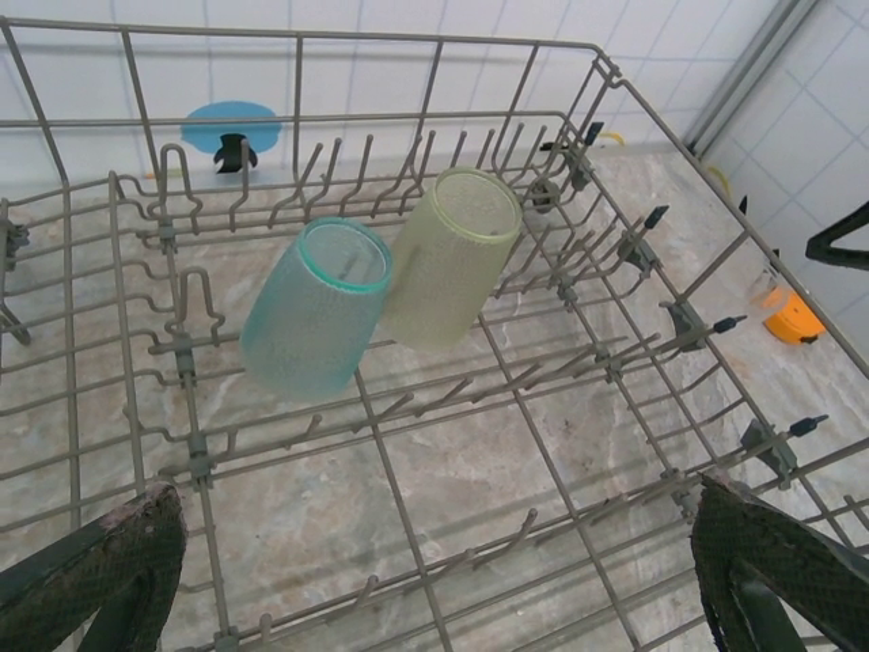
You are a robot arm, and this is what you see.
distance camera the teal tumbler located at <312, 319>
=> 28 cm
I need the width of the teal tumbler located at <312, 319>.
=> 7 cm
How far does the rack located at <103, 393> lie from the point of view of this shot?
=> 36 cm
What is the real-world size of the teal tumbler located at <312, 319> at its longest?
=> 11 cm
